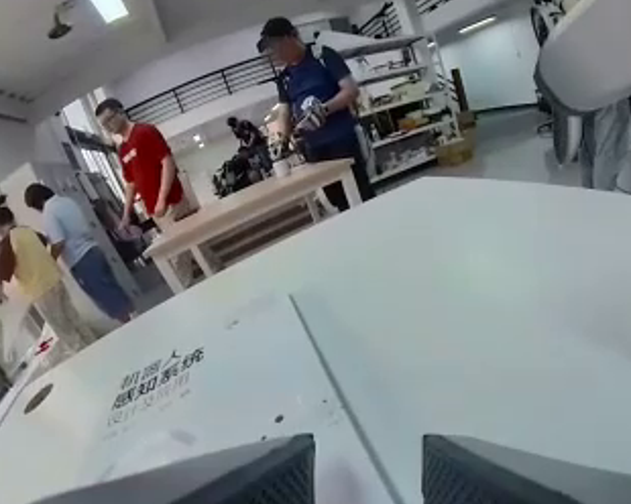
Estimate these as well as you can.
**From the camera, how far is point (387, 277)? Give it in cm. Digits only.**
26.4

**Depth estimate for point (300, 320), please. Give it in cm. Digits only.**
25.5

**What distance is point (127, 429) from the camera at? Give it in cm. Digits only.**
18.6

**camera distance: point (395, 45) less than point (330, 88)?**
no

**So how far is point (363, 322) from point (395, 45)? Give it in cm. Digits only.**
474.6

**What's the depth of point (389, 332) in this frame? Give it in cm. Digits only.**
19.5

